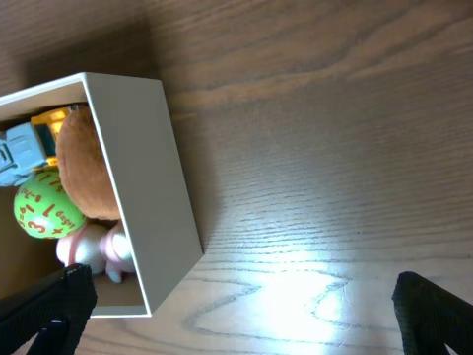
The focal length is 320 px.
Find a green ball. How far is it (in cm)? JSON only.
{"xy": [48, 215], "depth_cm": 29.5}
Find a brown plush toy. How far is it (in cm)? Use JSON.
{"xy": [85, 178], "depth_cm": 25.4}
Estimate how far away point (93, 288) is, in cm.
9.8
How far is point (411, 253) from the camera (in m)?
0.280
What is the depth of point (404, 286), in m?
0.092
